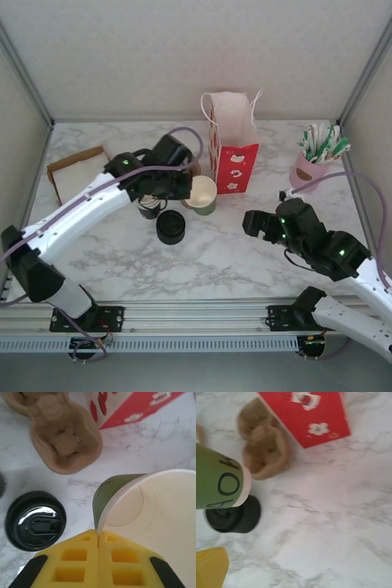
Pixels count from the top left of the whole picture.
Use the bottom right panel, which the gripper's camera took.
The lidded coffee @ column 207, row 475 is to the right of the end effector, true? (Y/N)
N

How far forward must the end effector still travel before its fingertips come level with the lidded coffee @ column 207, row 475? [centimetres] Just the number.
8.7

